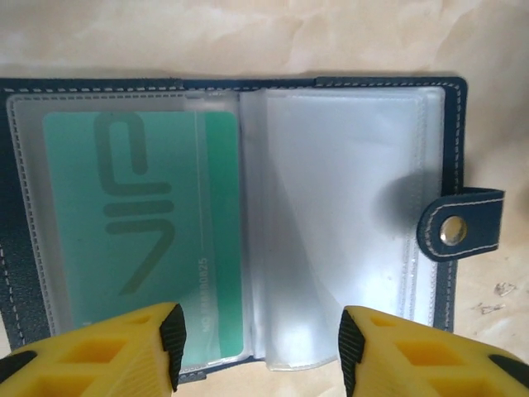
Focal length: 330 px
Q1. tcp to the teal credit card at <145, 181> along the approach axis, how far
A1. 2.3 cm

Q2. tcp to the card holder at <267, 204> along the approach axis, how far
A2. 2.8 cm

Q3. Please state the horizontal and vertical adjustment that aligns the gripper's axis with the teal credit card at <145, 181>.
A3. left by 3.6 cm, up by 3.4 cm

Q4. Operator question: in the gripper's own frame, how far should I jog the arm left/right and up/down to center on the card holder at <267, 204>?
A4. right by 0.2 cm, up by 2.3 cm

